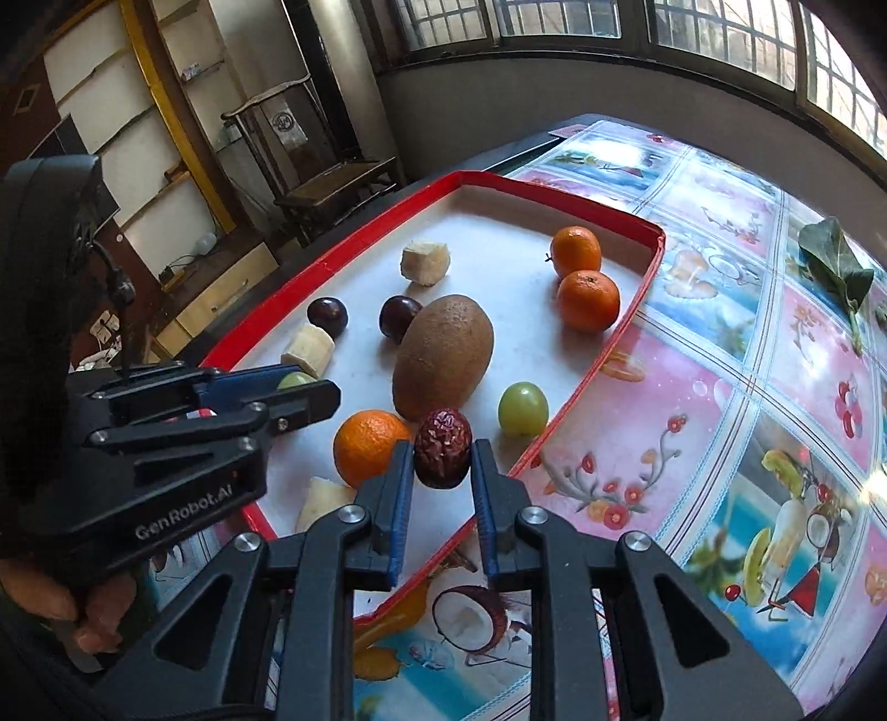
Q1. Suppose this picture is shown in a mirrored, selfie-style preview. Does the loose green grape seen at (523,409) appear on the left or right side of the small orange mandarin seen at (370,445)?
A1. left

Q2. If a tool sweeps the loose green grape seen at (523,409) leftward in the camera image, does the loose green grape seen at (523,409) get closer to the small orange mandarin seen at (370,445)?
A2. yes

